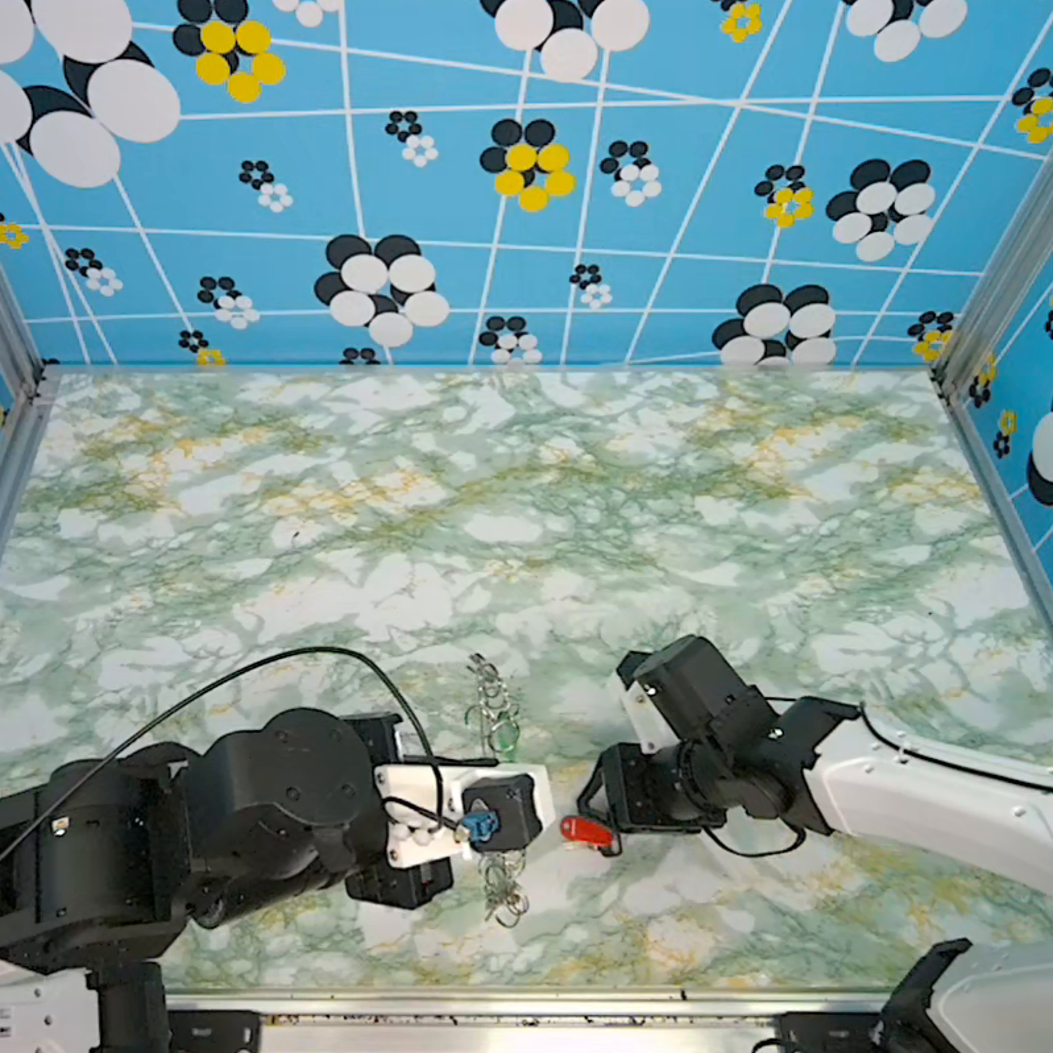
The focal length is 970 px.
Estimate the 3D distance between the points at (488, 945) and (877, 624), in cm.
50.9
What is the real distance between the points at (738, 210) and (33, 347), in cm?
87.5
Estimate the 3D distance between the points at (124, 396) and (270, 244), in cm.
27.5
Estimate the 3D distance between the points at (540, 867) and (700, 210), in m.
0.709
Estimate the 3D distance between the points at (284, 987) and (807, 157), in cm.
94.7
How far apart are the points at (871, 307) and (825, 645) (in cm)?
45.0
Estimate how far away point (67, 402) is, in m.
1.197
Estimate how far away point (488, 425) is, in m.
1.168
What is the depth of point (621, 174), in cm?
105.9
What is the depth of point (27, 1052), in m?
0.606
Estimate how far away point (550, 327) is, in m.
1.219
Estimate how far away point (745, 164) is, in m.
1.042
